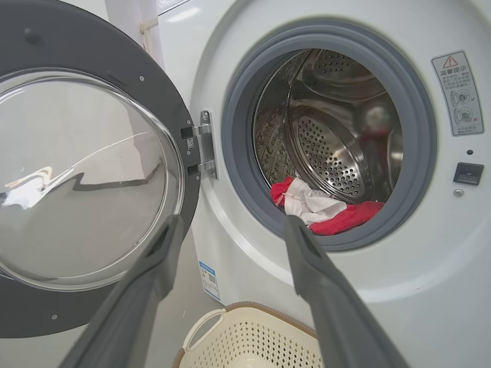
- Estimate, in the real 3D scene, the distance from the door hinge seen at (196, 132) to the washing machine seen at (372, 95). A rough figure will do.
- About 16 inches.
- What would a ruler say the sticker seen at (450, 64) is, lengthwise? A rough figure will do.
- About 3 inches.
- Which one is closer to the lens, the door hinge seen at (196, 132) or the washing machine seen at (372, 95), in this image?
- The door hinge.
